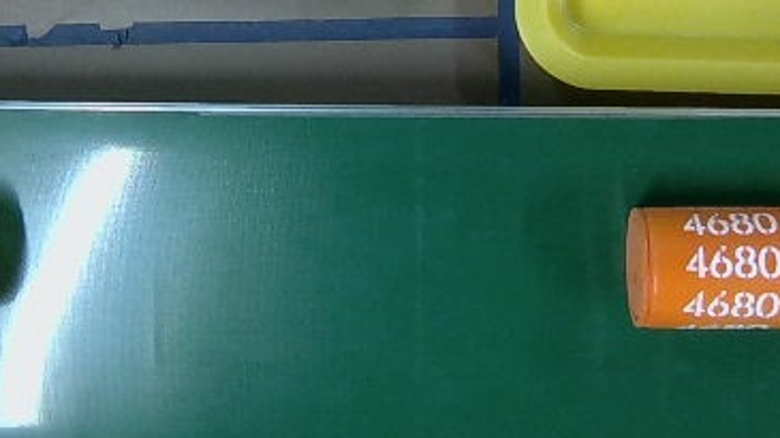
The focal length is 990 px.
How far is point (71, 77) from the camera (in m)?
0.465
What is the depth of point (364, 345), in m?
0.405
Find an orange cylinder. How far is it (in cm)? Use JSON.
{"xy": [734, 268], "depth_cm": 37.2}
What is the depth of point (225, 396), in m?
0.408
